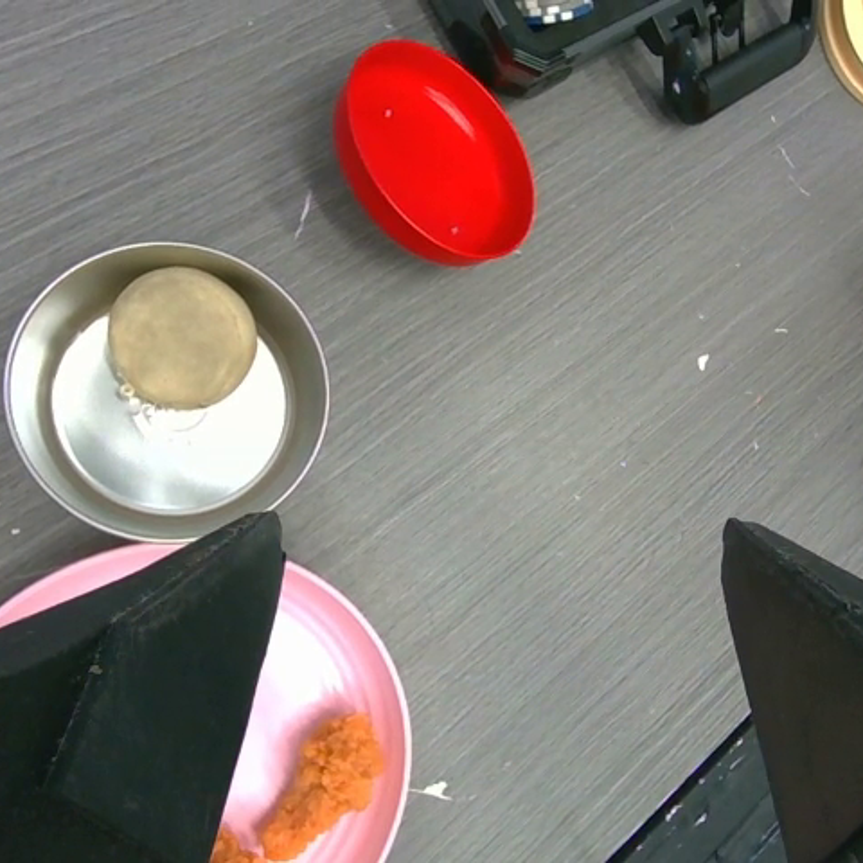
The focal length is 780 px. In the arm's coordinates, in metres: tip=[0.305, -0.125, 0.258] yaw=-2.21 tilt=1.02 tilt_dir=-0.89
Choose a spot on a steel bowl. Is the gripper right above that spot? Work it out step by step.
Steel bowl: pixel (155, 471)
Going straight down, the gripper lands at: (317, 522)
Error right in the image ≈ -0.072 m
Error up in the image ≈ 0.023 m
Image right, in the arm's axes = (cos(yaw), sin(yaw)) = (cos(-2.21), sin(-2.21)) = (-0.597, -0.803)
Image up, in the arm's axes = (-sin(yaw), cos(yaw)) = (0.803, -0.597)
Move = error right × image right + error up × image up = -0.072 × (-0.597, -0.803) + 0.023 × (0.803, -0.597) = (0.061, 0.044) m
Target = tip + move = (0.305, -0.125) + (0.061, 0.044) = (0.366, -0.081) m
Length of the move = √(0.061² + 0.044²) = 0.075 m
Lined up (within 0.02 m)? 0.075 ≥ 0.02, so no
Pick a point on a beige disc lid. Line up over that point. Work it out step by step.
Beige disc lid: pixel (180, 319)
Going straight down, the gripper lands at: (317, 522)
Error right in the image ≈ -0.064 m
Error up in the image ≈ 0.082 m
Image right, in the arm's axes = (cos(yaw), sin(yaw)) = (cos(-2.21), sin(-2.21)) = (-0.597, -0.803)
Image up, in the arm's axes = (-sin(yaw), cos(yaw)) = (0.803, -0.597)
Move = error right × image right + error up × image up = -0.064 × (-0.597, -0.803) + 0.082 × (0.803, -0.597) = (0.104, 0.002) m
Target = tip + move = (0.305, -0.125) + (0.104, 0.002) = (0.409, -0.123) m
Length of the move = √(0.104² + 0.002²) = 0.104 m
Already lined up (within 0.02 m)? 0.104 ≥ 0.02, so no
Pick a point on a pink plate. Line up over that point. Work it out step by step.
Pink plate: pixel (329, 669)
Going straight down, the gripper lands at: (317, 522)
Error right in the image ≈ 0.006 m
Error up in the image ≈ -0.068 m
Image right, in the arm's axes = (cos(yaw), sin(yaw)) = (cos(-2.21), sin(-2.21)) = (-0.597, -0.803)
Image up, in the arm's axes = (-sin(yaw), cos(yaw)) = (0.803, -0.597)
Move = error right × image right + error up × image up = 0.006 × (-0.597, -0.803) + (-0.068) × (0.803, -0.597) = (-0.058, 0.036) m
Target = tip + move = (0.305, -0.125) + (-0.058, 0.036) = (0.247, -0.089) m
Length of the move = √((-0.058)² + 0.036²) = 0.068 m
Already lined up (within 0.02 m)? 0.068 ≥ 0.02, so no
